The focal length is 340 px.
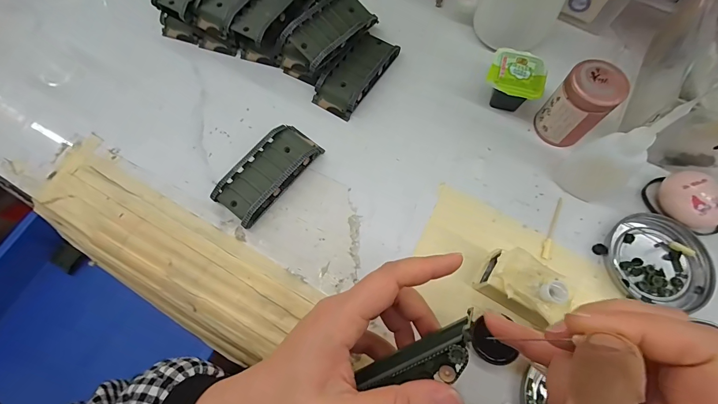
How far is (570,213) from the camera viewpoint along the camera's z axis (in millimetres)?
299

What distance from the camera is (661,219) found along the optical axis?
0.288 meters

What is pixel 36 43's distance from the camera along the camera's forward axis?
0.345 meters

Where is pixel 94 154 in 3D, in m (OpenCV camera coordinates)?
(-0.246, -0.045, 0.321)

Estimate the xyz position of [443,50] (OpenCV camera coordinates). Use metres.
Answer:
(0.090, -0.161, 0.368)

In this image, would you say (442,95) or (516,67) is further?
(442,95)

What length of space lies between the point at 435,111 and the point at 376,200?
0.115 m

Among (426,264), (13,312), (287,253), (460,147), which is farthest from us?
(13,312)

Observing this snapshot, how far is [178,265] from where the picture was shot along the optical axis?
28.0 cm

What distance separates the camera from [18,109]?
33.8 centimetres

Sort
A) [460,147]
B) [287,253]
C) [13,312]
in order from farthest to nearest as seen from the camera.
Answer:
[13,312] > [460,147] > [287,253]

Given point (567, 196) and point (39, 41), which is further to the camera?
point (39, 41)

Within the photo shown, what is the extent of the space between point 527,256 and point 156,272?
0.940ft

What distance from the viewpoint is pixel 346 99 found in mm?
329

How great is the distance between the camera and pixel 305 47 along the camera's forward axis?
32.1cm

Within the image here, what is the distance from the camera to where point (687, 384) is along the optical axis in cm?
11.8

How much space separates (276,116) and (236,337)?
20.1 cm

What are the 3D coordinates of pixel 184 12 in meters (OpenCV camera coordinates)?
(-0.175, -0.190, 0.345)

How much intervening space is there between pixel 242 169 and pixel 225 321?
0.413 ft

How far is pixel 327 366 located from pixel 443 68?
31.0 centimetres

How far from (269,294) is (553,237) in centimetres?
23.9

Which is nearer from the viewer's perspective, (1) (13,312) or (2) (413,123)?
(2) (413,123)

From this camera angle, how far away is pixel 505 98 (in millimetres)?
329
